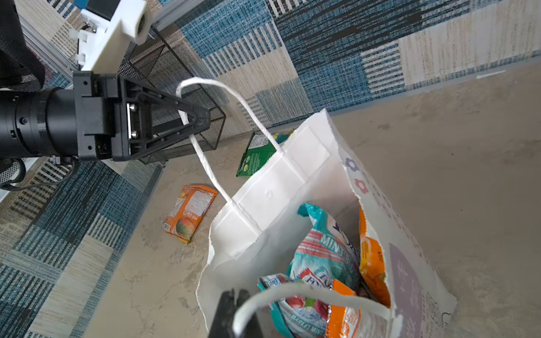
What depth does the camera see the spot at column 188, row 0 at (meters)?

~0.494 m

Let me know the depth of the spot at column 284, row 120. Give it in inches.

~30.0 in

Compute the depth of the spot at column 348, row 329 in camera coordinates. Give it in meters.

~0.211 m

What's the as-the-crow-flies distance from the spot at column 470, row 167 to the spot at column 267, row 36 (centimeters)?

~44.7 cm

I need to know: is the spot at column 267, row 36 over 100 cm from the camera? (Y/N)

N

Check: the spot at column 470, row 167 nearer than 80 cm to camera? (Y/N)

Y

